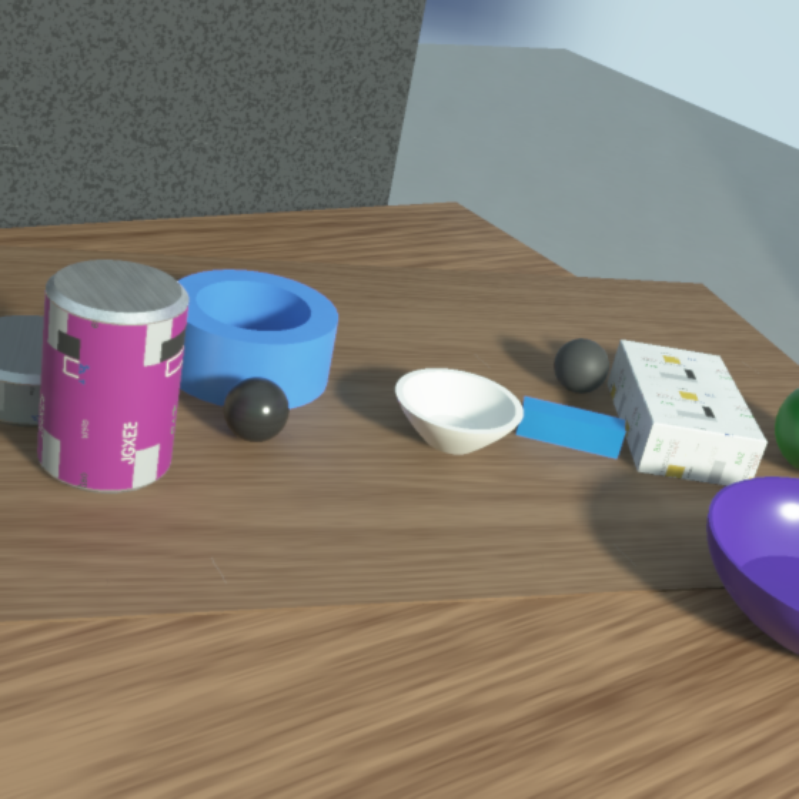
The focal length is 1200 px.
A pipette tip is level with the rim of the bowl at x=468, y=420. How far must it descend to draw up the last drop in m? 0.023 metres.
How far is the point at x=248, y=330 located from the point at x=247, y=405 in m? 0.068 metres.
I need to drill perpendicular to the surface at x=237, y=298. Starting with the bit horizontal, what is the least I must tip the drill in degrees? 0°.
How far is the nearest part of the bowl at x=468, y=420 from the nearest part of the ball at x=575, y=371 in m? 0.081 metres.
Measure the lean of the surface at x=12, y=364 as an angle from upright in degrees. 89°.
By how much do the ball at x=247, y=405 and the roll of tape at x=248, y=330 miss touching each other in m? 0.013 metres.
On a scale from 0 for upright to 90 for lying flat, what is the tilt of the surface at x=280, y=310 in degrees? 0°.
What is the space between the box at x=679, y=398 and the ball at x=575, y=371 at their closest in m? 0.008 metres.
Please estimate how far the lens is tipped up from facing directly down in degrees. 62°.
